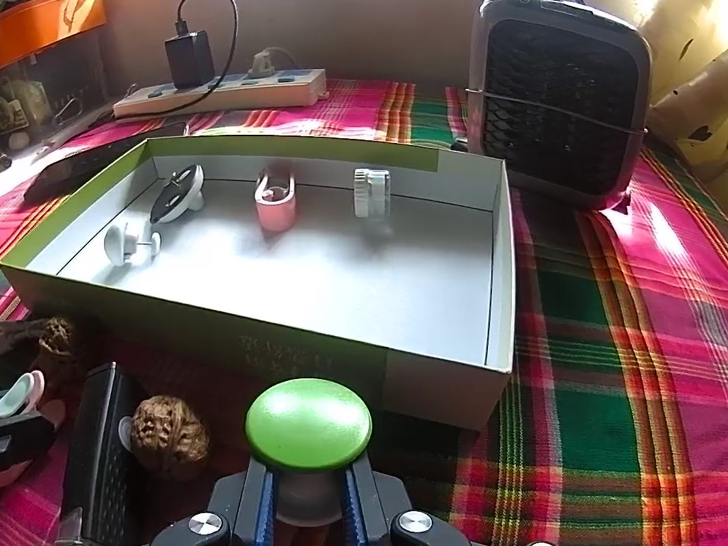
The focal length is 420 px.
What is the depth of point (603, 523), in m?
0.106
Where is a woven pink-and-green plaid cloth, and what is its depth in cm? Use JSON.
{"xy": [631, 403], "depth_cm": 13.3}
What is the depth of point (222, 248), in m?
0.220
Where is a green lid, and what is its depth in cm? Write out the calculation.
Location: (308, 425)
Edge pixels: (245, 425), (371, 425)
Size in pixels = 371 - 245 = 126 px
True size ≈ 3.3 cm
Distance from the camera = focal length × true size / size in pixels = 420 × 3.3 / 126 = 11.0 cm
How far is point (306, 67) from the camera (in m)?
0.495
